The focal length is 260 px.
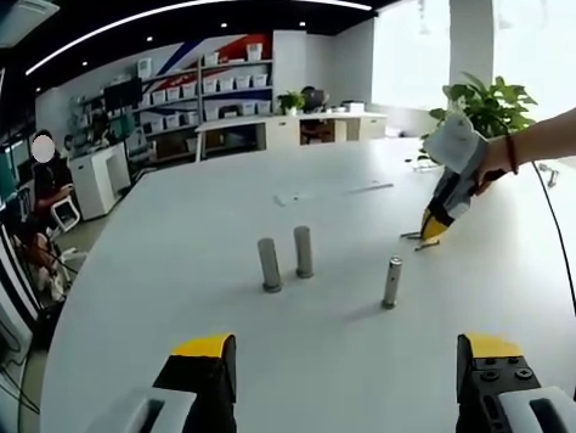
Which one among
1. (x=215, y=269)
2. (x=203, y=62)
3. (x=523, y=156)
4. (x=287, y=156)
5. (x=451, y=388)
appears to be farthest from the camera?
(x=203, y=62)

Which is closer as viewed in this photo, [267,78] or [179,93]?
[179,93]

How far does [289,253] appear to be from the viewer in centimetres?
37.7

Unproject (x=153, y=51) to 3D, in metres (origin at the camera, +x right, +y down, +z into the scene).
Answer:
(-3.038, -3.380, 4.048)

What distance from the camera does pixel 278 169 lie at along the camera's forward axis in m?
0.791

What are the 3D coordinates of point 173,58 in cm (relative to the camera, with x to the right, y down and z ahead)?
(-257.6, -320.7, 424.7)

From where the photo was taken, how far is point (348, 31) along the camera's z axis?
13.827ft

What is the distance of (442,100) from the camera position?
101.21 inches

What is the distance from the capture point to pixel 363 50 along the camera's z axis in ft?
12.782

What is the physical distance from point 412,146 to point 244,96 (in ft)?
14.553

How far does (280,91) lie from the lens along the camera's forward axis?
4.891m

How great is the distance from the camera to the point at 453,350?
0.188 m

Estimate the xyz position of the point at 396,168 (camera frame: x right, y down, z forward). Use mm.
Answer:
(336, -154, 743)

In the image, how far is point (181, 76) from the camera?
4345 millimetres

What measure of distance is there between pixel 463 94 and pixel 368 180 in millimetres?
486

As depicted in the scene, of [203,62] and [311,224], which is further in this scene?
[203,62]

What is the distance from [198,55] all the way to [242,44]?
93.5 cm

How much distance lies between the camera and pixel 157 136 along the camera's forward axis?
4556 mm

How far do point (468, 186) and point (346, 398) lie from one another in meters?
0.301

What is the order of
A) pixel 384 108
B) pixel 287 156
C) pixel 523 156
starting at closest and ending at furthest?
pixel 523 156 → pixel 287 156 → pixel 384 108

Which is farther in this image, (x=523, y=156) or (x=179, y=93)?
(x=179, y=93)

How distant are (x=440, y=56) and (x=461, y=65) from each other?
481 mm

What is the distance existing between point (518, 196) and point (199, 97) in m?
5.136
